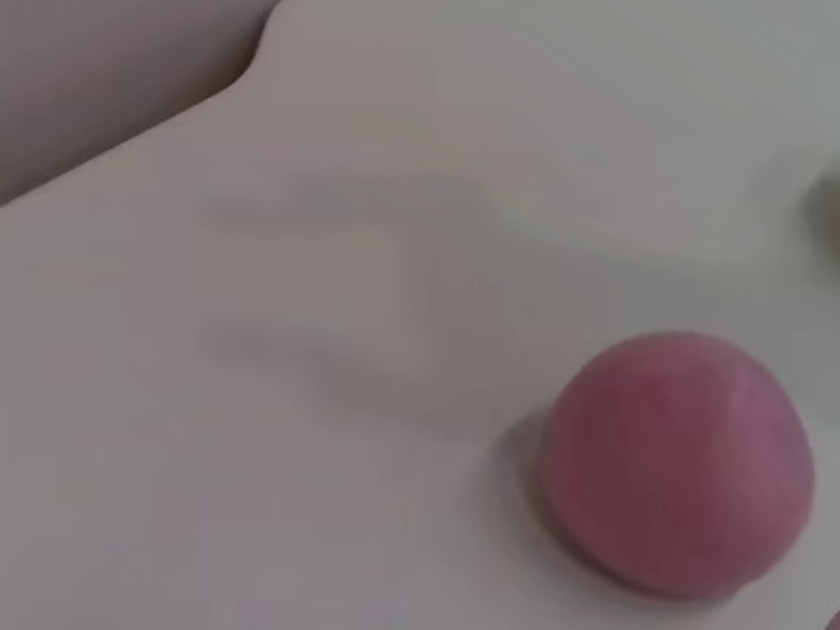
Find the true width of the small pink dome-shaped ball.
Around 6.2cm across.
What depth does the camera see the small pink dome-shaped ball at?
Around 33.1cm.
